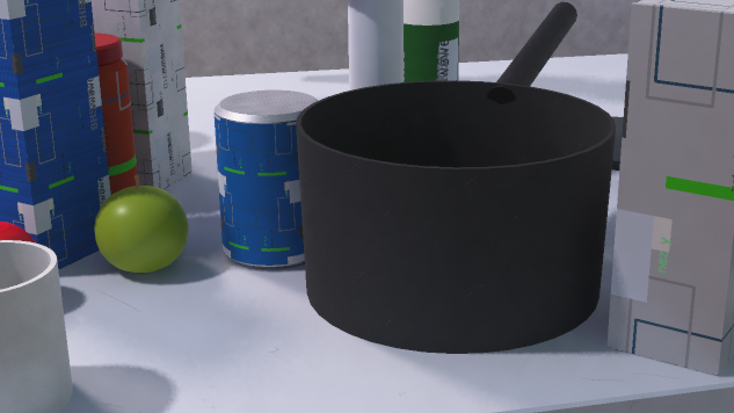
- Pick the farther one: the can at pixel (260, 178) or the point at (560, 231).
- The can at pixel (260, 178).
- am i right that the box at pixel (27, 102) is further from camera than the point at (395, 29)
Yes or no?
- No.
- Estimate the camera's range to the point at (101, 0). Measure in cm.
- Approximately 87.1 cm.
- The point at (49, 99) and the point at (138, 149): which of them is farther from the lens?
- The point at (138, 149).
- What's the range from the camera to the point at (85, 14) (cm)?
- Approximately 75.7 cm.
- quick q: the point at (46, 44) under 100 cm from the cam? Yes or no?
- Yes.
